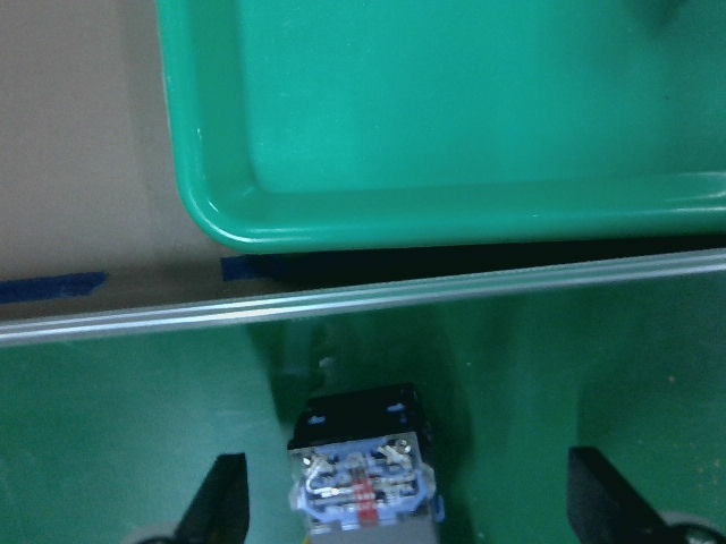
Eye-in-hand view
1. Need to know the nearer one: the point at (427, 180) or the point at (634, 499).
point at (634, 499)
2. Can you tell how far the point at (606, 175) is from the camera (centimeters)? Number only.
20.4
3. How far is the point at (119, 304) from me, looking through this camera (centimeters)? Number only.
23.1
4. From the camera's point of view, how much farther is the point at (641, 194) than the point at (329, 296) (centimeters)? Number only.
3.7
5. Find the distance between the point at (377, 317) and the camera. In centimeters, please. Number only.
15.3
